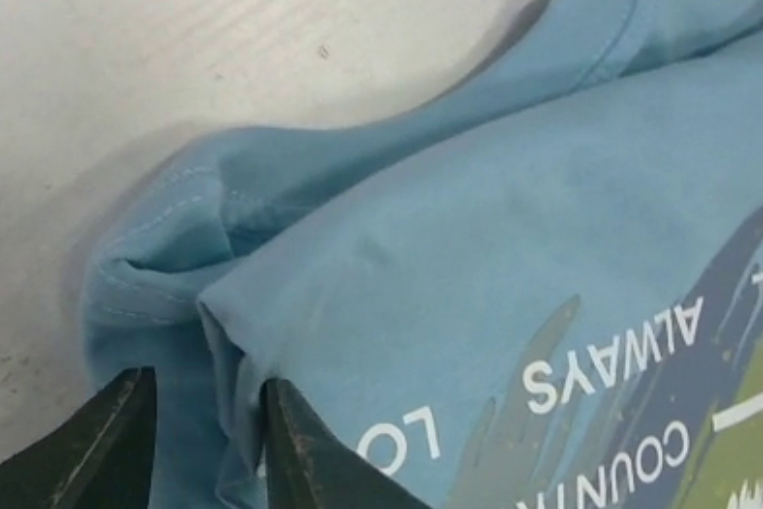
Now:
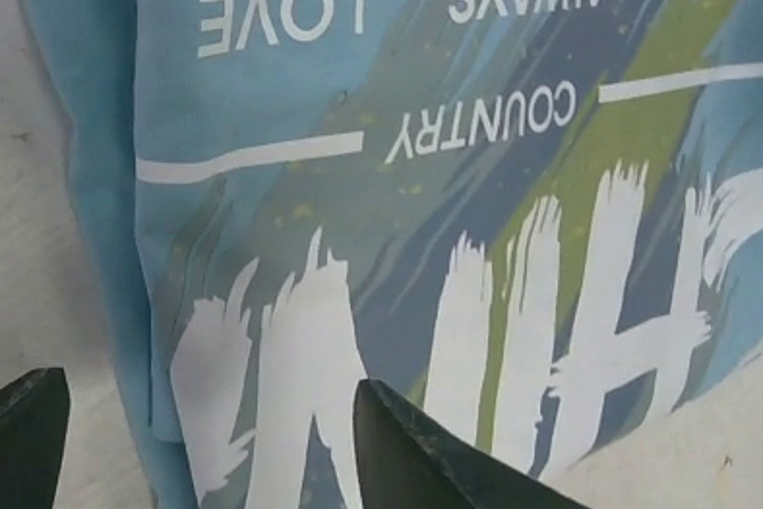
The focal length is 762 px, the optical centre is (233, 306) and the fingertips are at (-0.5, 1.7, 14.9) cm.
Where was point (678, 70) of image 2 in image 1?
out of view
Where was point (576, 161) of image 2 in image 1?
[700, 494]
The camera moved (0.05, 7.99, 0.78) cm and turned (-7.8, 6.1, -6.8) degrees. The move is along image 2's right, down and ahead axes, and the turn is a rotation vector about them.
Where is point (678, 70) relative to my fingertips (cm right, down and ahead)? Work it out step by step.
In image 1: out of view, so can't triangulate
Estimated depth ≈ 23.6 cm
Right of the camera ≈ 14.0 cm
Down from the camera ≈ -7.4 cm
From the fingertips = (right, down, depth) - fingertips = (14.0, -7.4, 23.6) - (-0.5, 1.7, 14.9) = (14.5, -9.1, 8.7) cm
Is that point where the fingertips would close? no
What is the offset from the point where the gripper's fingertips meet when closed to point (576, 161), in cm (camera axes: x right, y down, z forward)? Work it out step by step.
In image 1: (700, 494)
Lens distortion: small
With the camera's turn undone = (700, 494) rotated by (7.8, -6.1, 6.8) degrees = (567, 425)
Disparity in y = 425 - 161 = 264 px
Pixels from centre = 425 - 306 = 119 px
Depth = (focal length · move down - pixels from centre · move ahead) / disparity = (762 · 7.99 - 119 · 0.78) / 264 = (6088.38 - 92.82) / 264 = 5995.56 / 264 = 22.7 cm
Right of the camera = (x - centre x) · depth / focal length = (576 - 233) · 22.7 / 762 = 10.2 cm
Down from the camera = (y - centre y) · depth / focal length = (161 - 306) · 22.7 / 762 = -4.3 cm
From the fingertips = (right, down, depth) - fingertips = (10.2, -4.3, 22.7) - (-0.5, 1.7, 14.9) = (10.7, -6.0, 7.8) cm
Is that point where the fingertips would close? no
